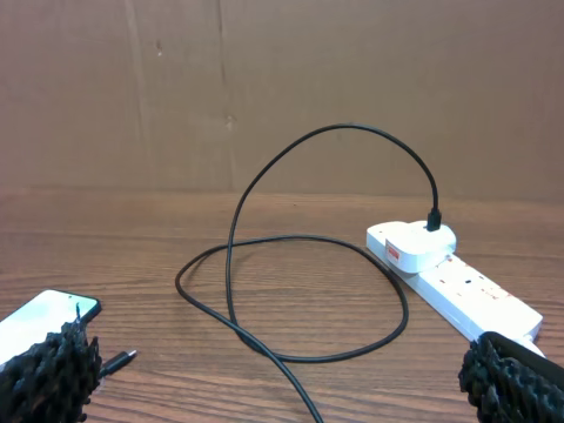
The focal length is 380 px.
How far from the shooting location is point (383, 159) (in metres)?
0.60

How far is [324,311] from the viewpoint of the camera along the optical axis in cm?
37.5

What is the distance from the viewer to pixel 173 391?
29.8 cm

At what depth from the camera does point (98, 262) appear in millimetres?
468

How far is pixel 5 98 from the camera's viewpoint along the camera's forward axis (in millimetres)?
644

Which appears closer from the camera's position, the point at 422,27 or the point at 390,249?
the point at 390,249

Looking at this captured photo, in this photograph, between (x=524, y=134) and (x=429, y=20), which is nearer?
(x=429, y=20)

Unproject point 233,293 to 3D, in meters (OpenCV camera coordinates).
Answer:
(-0.051, 0.087, 0.408)

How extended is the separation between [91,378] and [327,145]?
1.783 ft

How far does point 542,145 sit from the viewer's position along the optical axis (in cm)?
55.7

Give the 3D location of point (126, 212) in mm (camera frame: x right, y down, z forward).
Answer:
(-240, 1, 594)

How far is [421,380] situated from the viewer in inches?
11.76

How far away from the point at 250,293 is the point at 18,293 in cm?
25.4

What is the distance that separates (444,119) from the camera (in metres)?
0.56

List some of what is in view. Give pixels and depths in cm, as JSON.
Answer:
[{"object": "phone", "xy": [18, 335], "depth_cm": 34.8}, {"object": "cardboard wall", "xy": [294, 82], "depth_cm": 57.0}, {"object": "socket strip", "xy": [464, 282], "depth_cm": 36.6}]

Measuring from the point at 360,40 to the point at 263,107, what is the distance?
170 mm

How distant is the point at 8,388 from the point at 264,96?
559mm
